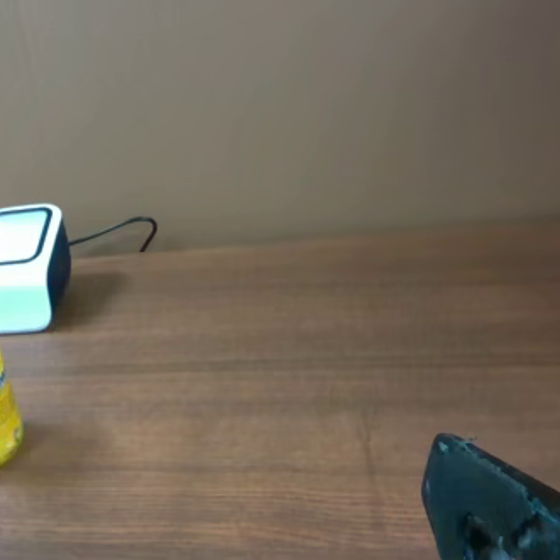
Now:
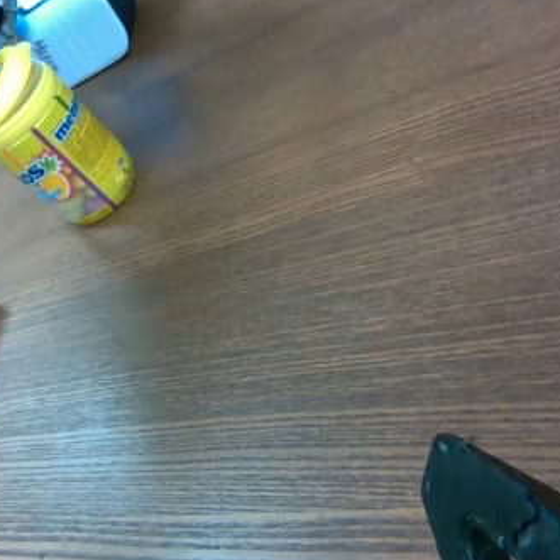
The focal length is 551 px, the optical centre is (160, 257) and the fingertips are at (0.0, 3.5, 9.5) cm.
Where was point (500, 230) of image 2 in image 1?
out of view
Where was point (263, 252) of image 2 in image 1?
out of view
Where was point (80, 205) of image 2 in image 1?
out of view
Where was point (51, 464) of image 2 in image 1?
out of view
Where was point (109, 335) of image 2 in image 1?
out of view
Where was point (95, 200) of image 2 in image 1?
out of view
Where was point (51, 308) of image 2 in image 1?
out of view
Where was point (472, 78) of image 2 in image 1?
[288, 475]
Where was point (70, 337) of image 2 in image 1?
out of view
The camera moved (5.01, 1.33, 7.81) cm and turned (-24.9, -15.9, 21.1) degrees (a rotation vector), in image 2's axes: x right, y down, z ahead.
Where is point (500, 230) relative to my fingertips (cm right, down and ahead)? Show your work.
Same point in image 1: out of view, so can't triangulate
Estimated depth ~ 18.2 cm
Right of the camera ~ 11.4 cm
Down from the camera ~ -0.9 cm
Offset = (right, down, depth) - fingertips = (11.4, -0.9, 18.2) - (0.0, 3.5, 9.5) = (11.4, -4.4, 8.7) cm
Would the fingertips close on that exact spot? no
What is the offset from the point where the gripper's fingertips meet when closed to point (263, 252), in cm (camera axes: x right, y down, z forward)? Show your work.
Same point in image 1: out of view, so can't triangulate
Estimated depth ~ 24.0 cm
Right of the camera = (x - centre x) * depth / focal length = (263 - 160) * 24.0 / 551 = 4.5 cm
Down from the camera = (y - centre y) * depth / focal length = (252 - 257) * 24.0 / 551 = -0.2 cm
Offset = (right, down, depth) - fingertips = (4.5, -0.2, 24.0) - (0.0, 3.5, 9.5) = (4.5, -3.7, 14.5) cm
Would the fingertips close on that exact spot? no
